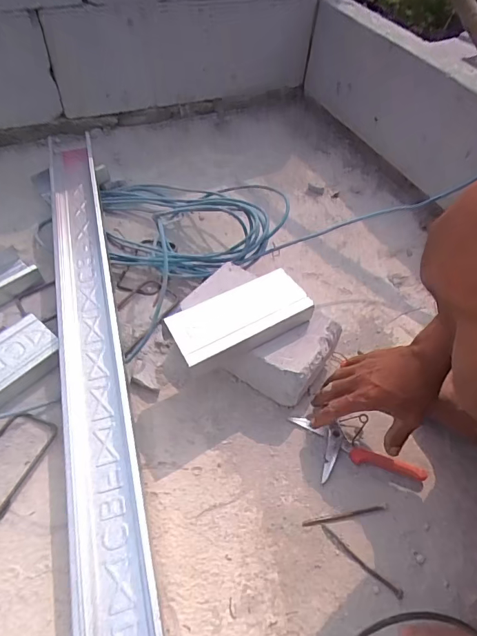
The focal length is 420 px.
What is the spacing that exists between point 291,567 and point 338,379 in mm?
212

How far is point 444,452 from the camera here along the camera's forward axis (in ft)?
1.750

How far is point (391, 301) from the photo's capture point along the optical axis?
0.687m

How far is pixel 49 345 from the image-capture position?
557mm

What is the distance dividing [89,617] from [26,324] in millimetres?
356

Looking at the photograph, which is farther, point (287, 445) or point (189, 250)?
point (189, 250)

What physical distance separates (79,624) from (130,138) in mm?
880

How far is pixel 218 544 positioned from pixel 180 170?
0.711 metres

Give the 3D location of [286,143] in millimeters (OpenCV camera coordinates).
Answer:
(111, -404, 968)

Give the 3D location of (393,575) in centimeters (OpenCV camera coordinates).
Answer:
(16.7, 27.6, 44.8)

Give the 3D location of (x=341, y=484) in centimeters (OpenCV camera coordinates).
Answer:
(12.4, 20.0, 50.1)

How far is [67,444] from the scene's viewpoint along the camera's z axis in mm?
498

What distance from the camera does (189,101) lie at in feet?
3.284

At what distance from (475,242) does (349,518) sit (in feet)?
1.239

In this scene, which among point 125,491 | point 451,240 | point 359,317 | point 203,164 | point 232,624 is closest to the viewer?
point 451,240

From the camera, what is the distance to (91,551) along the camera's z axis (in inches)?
16.79

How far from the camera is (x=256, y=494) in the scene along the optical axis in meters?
0.488

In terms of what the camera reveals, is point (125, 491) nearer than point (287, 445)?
Yes

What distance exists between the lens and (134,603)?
403 millimetres

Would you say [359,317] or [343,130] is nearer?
[359,317]

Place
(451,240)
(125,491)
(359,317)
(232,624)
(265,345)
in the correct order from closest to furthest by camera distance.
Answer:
(451,240) → (232,624) → (125,491) → (265,345) → (359,317)

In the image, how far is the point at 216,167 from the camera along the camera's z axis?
89.8 cm

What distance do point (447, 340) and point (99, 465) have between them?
0.408 m
